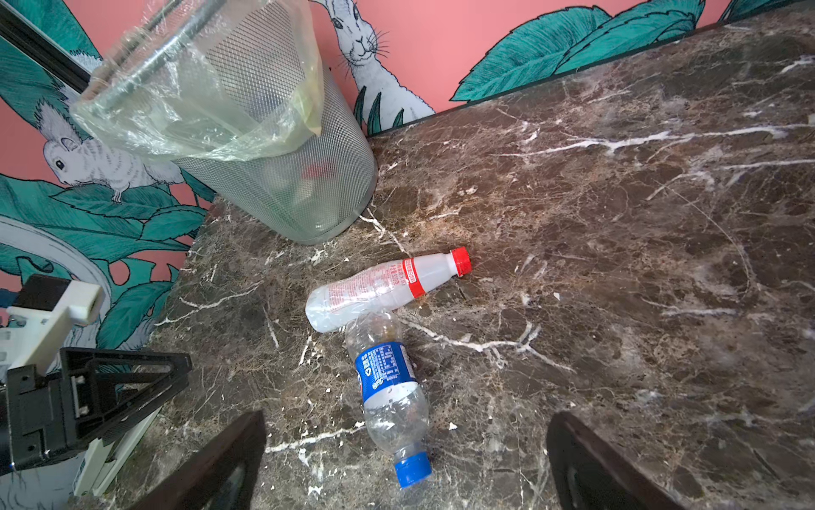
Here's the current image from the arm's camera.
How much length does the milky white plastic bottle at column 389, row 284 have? 0.202 meters
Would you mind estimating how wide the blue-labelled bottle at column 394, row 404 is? 0.057 meters
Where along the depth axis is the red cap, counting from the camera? 0.330 meters
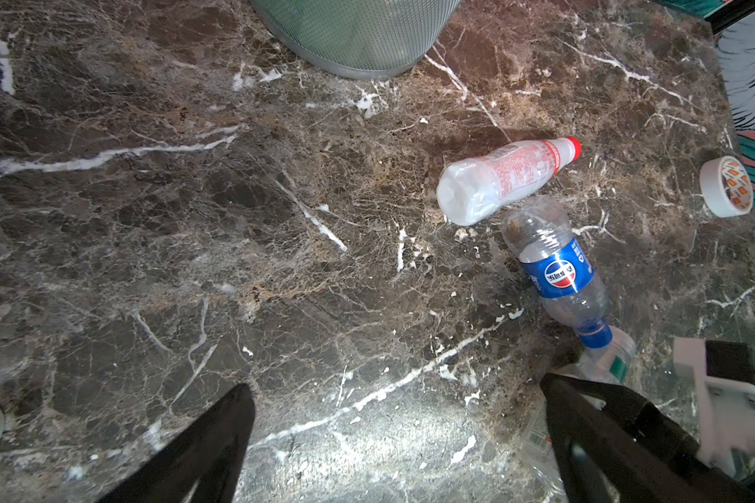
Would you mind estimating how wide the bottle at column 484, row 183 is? 0.049 meters
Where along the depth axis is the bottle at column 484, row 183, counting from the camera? 0.255 meters
